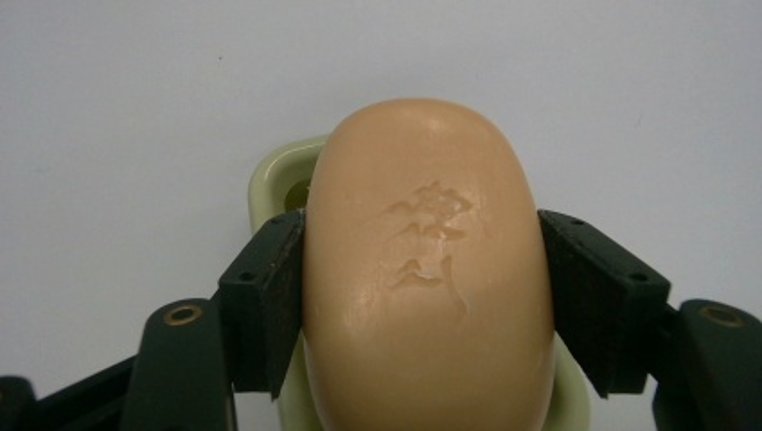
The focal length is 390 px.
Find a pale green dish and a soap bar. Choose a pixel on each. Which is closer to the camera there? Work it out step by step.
Pale green dish: at (281, 175), depth ≈ 14.3 cm
Soap bar: at (430, 358), depth ≈ 7.1 cm
Comparison: 7.1 < 14.3
Closer: soap bar
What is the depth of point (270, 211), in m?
0.137
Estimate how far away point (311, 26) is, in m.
0.216
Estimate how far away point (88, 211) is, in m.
0.171
